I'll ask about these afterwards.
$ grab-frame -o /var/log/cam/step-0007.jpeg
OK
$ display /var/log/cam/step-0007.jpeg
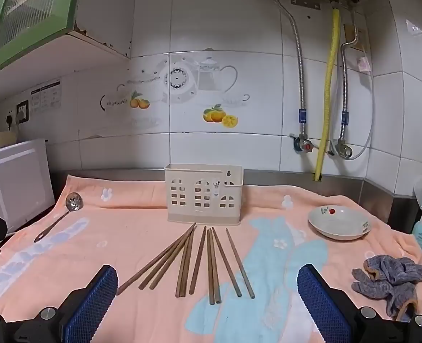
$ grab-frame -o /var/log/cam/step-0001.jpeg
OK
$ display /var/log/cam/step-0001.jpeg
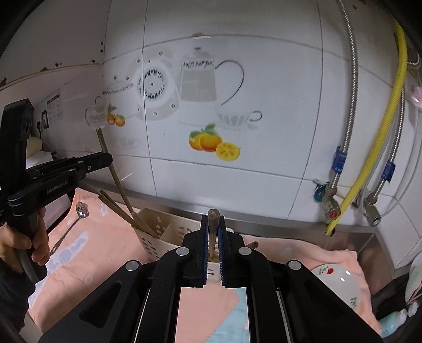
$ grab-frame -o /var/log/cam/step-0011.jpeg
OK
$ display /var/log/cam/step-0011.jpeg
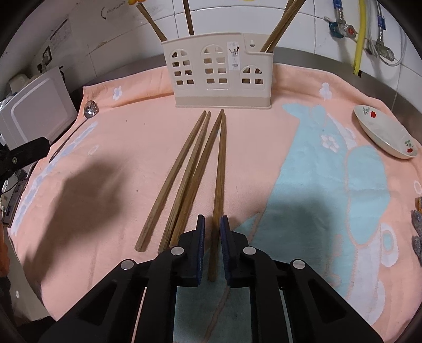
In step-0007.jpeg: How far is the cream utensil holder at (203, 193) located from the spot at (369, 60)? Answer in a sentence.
The actual distance between the cream utensil holder at (203, 193) and the spot at (369, 60) is close to 675 millimetres.
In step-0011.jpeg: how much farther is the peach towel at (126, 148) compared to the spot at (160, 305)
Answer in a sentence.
The additional distance from the camera to the peach towel at (126, 148), beyond the spot at (160, 305), is 185 millimetres.
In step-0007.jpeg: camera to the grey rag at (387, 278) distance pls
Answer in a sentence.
The estimated depth of the grey rag at (387, 278) from the camera is 277 millimetres.
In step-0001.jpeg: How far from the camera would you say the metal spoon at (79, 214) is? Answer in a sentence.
The picture puts the metal spoon at (79, 214) at a depth of 447 millimetres.
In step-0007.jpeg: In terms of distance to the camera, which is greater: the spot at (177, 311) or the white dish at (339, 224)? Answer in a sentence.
Comparing how far the spot at (177, 311) and the white dish at (339, 224) are from the camera, the farther is the white dish at (339, 224).
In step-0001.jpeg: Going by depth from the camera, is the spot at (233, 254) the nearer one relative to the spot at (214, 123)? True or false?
true
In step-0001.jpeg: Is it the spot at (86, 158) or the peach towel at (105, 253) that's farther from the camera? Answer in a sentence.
Comparing the peach towel at (105, 253) and the spot at (86, 158), the more distant object is the peach towel at (105, 253).
